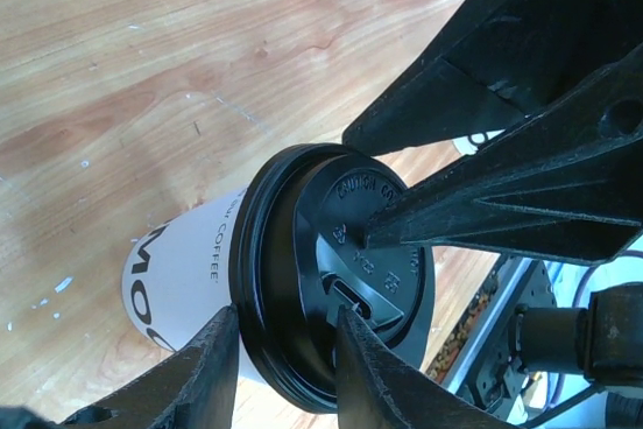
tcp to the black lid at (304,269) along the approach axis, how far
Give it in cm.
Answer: 0.8 centimeters from the fingertips.
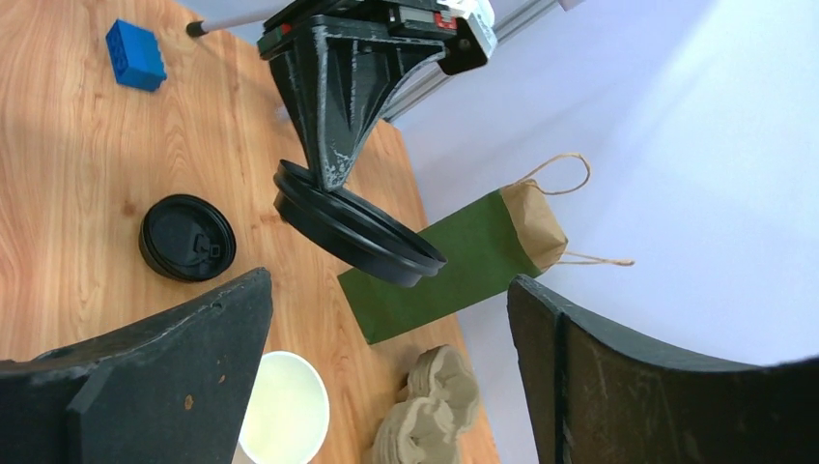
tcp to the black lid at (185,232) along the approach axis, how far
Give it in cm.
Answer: 18.4 centimeters from the fingertips.
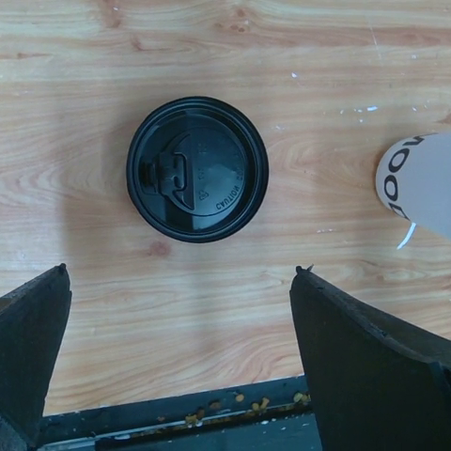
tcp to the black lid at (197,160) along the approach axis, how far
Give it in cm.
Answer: 12.5 centimeters from the fingertips.
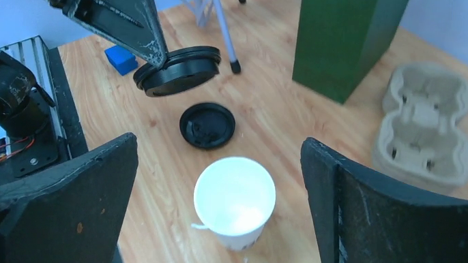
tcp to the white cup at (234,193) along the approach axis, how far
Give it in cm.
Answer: 5.2 centimeters from the fingertips.
